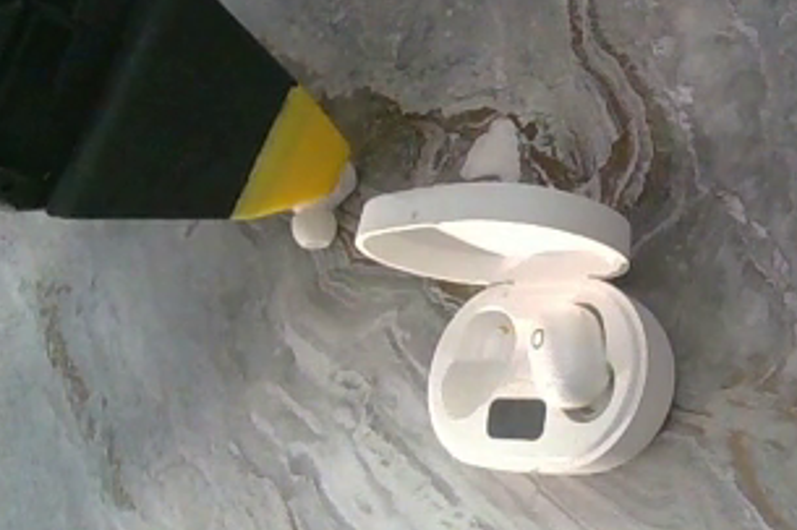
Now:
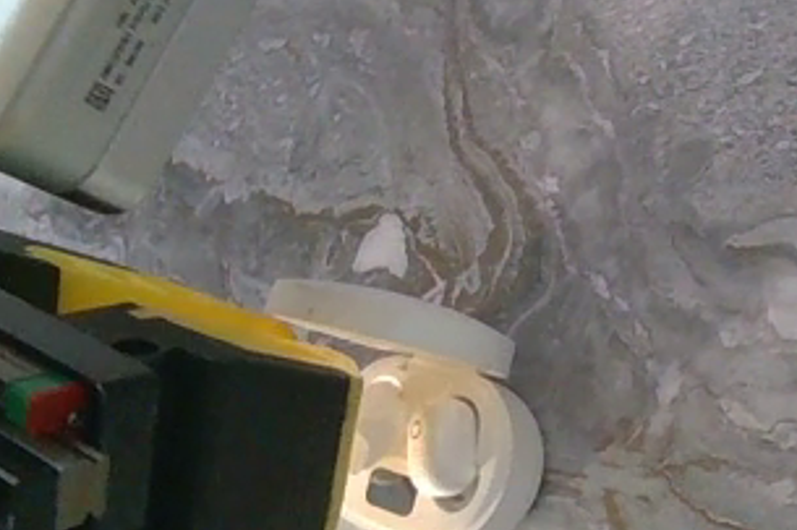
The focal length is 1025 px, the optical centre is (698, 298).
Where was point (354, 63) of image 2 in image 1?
out of view
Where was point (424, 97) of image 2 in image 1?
out of view
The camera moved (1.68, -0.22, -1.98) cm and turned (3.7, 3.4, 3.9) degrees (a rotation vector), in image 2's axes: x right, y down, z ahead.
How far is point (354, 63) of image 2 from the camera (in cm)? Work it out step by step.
In image 1: out of view, so can't triangulate
Estimated depth ≈ 31.2 cm
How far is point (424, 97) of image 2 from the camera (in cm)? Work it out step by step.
In image 1: out of view, so can't triangulate
Estimated depth ≈ 29.0 cm
